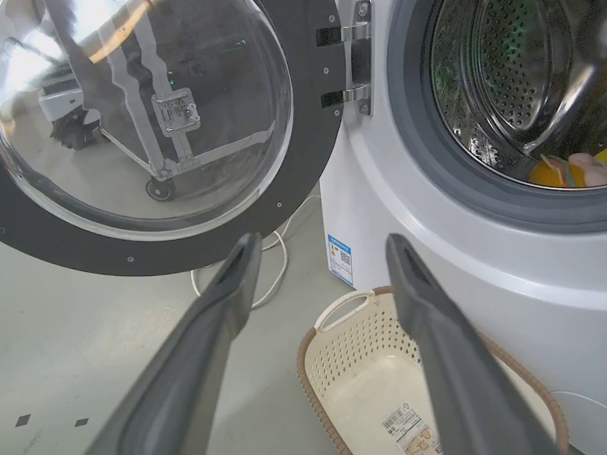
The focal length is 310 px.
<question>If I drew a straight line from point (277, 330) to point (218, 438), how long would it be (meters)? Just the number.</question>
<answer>0.215</answer>
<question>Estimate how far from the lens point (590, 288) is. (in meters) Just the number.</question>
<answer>0.305</answer>
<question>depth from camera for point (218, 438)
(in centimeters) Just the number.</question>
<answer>49.8</answer>
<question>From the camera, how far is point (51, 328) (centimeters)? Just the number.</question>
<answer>73.6</answer>
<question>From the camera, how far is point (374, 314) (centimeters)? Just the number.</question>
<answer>52.1</answer>
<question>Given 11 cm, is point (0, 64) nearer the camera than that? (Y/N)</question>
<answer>N</answer>
